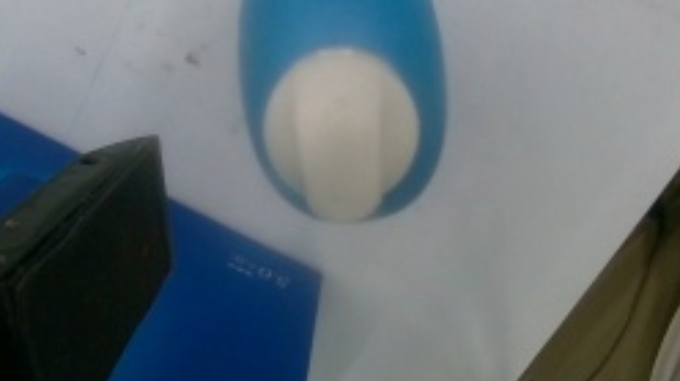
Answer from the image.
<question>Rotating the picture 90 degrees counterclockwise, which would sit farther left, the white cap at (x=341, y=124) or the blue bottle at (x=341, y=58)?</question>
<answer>the blue bottle</answer>
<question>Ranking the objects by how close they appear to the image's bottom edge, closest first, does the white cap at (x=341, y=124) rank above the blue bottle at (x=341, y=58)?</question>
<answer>yes</answer>
